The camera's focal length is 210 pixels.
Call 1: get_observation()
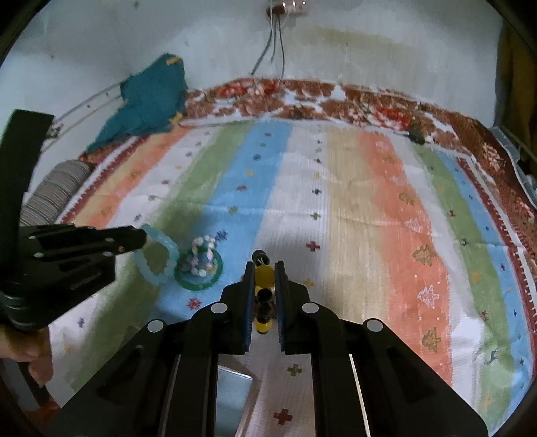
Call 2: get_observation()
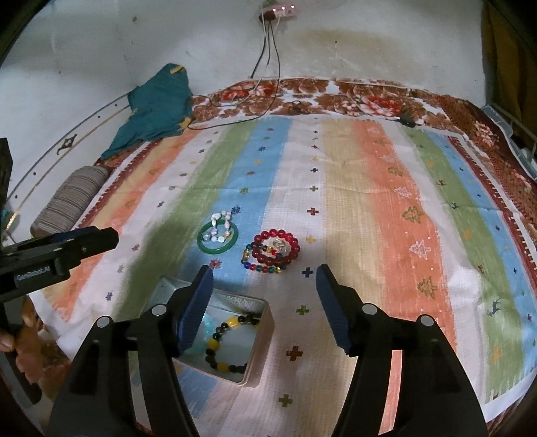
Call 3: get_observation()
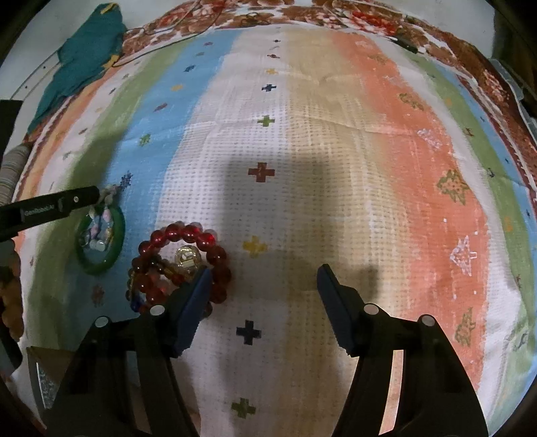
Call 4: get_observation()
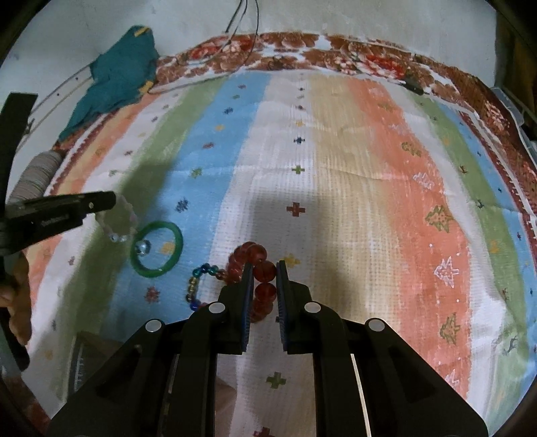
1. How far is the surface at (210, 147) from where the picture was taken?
The surface at (210, 147) sits about 0.302 metres away.
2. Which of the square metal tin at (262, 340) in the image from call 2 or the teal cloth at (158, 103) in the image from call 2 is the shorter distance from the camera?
That's the square metal tin.
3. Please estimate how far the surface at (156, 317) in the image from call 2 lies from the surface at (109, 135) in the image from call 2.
That's roughly 1.241 metres.
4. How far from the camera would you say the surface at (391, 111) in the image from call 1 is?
It's about 0.607 metres away.
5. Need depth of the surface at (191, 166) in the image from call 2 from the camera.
I'd say 0.527 metres.
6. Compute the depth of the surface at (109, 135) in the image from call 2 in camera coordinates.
About 0.828 metres.
